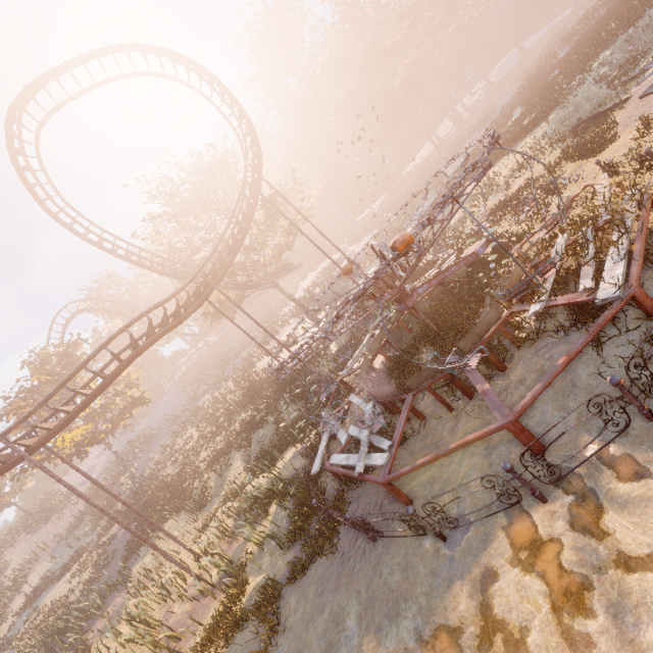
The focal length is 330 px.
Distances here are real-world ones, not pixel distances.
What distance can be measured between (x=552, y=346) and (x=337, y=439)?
8636 millimetres

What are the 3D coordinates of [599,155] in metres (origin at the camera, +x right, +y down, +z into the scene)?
(10.14, -6.35, 12.12)

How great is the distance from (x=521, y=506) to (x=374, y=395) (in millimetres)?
5419

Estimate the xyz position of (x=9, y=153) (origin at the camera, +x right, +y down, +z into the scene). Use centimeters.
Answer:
(-1775, -969, 1830)

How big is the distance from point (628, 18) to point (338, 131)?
4794cm

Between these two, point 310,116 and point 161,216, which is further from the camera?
point 310,116

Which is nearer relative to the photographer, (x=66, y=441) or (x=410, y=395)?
(x=410, y=395)

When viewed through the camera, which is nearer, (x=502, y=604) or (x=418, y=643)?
(x=502, y=604)

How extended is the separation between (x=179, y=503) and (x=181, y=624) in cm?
1217

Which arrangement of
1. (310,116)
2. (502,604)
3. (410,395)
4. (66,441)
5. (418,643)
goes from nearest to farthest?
(502,604) → (418,643) → (410,395) → (66,441) → (310,116)

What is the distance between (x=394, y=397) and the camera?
32.4 ft

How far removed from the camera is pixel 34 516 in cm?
4281

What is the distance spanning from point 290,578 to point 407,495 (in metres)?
4.14

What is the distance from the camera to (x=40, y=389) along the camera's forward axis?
28.2 meters

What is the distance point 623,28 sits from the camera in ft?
64.4

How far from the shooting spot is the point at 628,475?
15.1ft

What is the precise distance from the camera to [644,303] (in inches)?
224

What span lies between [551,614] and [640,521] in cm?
164

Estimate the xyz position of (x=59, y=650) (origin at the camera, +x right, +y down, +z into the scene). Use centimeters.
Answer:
(-1448, 1758, 1772)

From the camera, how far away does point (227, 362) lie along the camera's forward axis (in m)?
47.4

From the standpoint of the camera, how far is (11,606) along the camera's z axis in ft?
99.7

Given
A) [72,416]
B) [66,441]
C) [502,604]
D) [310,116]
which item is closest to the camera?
[502,604]

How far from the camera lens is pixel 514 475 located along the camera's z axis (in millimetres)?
5129
